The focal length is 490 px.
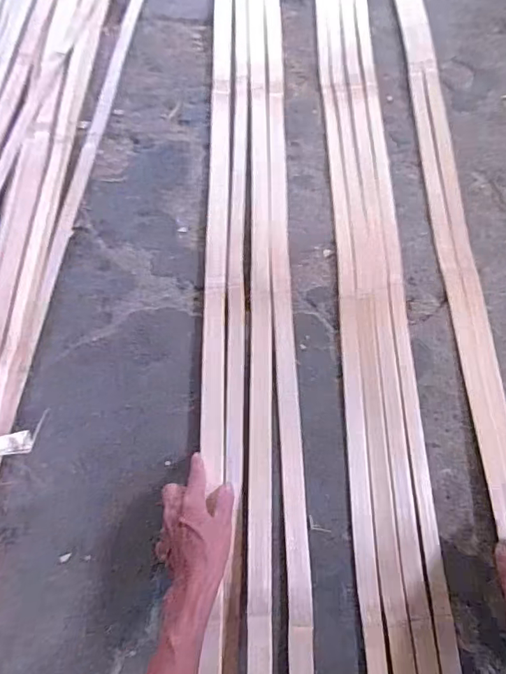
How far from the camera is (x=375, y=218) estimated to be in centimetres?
73.1

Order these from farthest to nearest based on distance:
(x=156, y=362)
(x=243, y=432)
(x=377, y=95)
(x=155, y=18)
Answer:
1. (x=155, y=18)
2. (x=377, y=95)
3. (x=156, y=362)
4. (x=243, y=432)

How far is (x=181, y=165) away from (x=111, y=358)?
1.159ft

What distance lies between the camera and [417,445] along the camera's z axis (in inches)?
22.90

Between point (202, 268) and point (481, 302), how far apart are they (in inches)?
15.93

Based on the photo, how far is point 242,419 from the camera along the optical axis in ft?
2.088

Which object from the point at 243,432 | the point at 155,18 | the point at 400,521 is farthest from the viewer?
the point at 155,18

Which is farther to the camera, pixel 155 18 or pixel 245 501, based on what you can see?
pixel 155 18

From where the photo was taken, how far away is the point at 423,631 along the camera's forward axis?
1.620 feet

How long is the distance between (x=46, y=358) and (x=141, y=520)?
26.5cm

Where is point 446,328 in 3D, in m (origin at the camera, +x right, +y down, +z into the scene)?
(0.268, -0.010, 0.646)

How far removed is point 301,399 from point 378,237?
27.1 centimetres

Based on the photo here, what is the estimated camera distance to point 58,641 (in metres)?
0.571

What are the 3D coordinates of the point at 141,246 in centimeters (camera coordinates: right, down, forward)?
(-16.4, -13.4, 79.8)

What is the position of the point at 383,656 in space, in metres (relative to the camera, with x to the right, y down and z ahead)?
(0.141, 0.346, 0.491)

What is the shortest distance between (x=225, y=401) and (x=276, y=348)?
0.328 feet

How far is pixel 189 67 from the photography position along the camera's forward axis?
3.114 ft

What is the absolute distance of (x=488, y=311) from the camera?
643 mm

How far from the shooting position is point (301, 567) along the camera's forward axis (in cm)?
54.7

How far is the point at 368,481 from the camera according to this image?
57.5 cm

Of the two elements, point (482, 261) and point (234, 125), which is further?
point (234, 125)

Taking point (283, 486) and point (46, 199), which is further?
point (46, 199)

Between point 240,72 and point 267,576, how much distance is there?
2.705 ft
